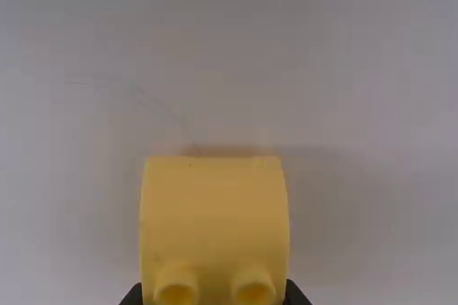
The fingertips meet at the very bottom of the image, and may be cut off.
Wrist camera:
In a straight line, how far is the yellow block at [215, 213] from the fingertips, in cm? 3.0 centimeters
